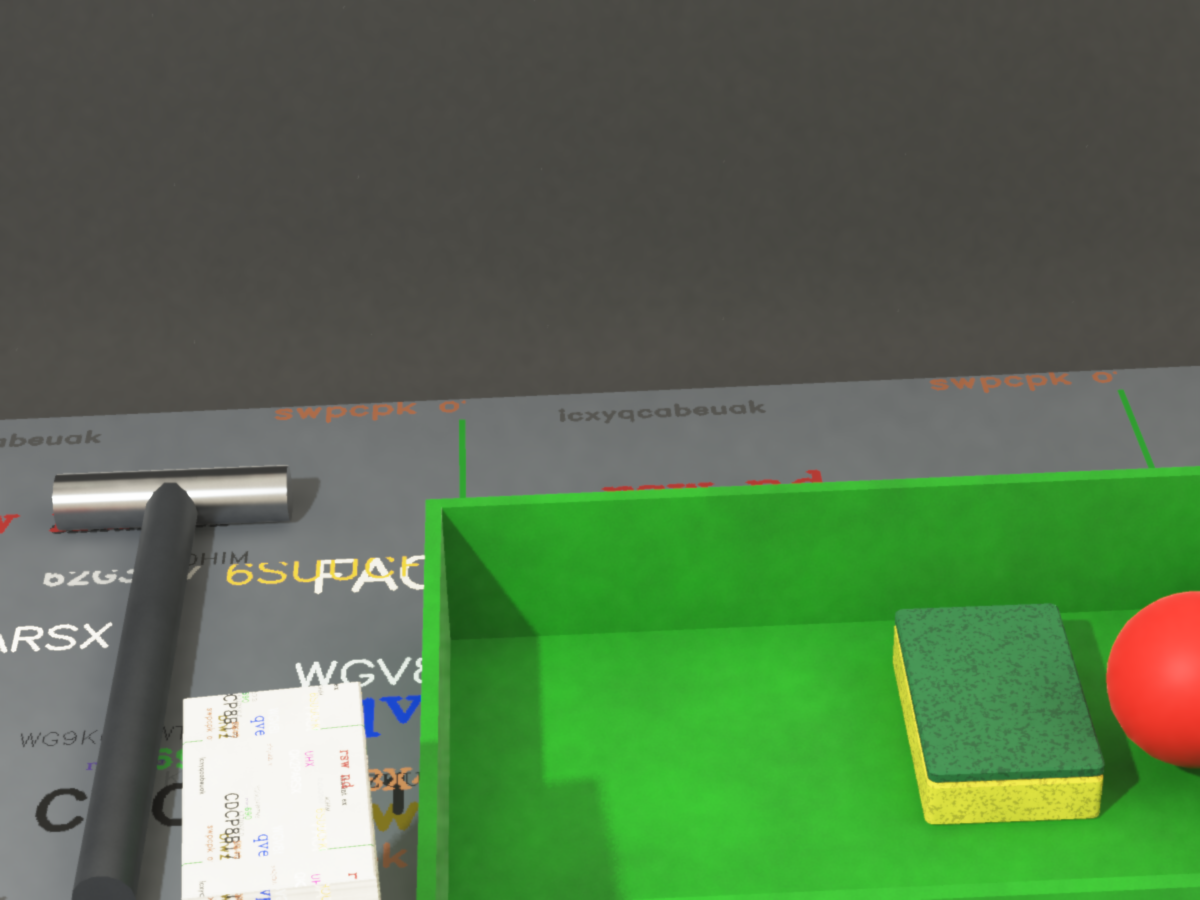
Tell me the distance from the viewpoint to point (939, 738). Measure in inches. 41.2
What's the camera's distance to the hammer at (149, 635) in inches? 44.3
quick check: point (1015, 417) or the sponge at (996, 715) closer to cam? sponge at (996, 715)
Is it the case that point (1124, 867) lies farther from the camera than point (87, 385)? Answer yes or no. No
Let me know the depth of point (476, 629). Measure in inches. 45.4
